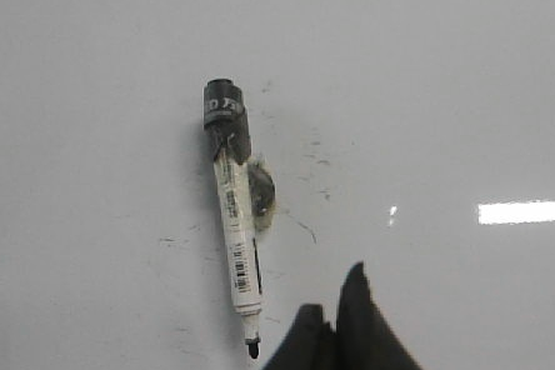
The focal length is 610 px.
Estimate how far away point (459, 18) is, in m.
0.342
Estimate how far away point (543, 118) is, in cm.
33.5
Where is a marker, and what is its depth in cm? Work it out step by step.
Position in the image: (224, 110)
Endpoints: (220, 79), (256, 356)
Size in the image = √((256 - 220)² + (356 - 79)²) = 279 px
True size ≈ 13.3 cm
Depth = focal length · true size / size in the image = 610 · 13.3 / 279 = 29.1 cm
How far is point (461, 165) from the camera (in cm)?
33.3
